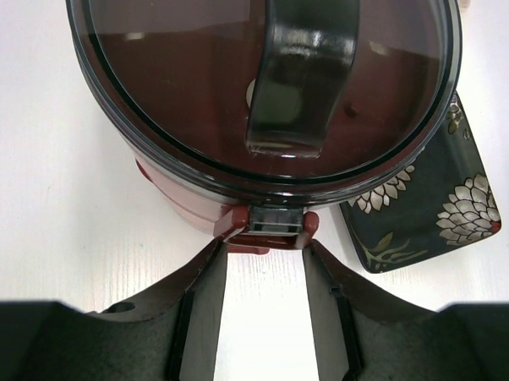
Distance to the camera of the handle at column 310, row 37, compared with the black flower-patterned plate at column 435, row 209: closer.
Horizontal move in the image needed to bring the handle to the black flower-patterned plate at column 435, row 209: right.
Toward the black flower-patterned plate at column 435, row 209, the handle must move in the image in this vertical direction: down.
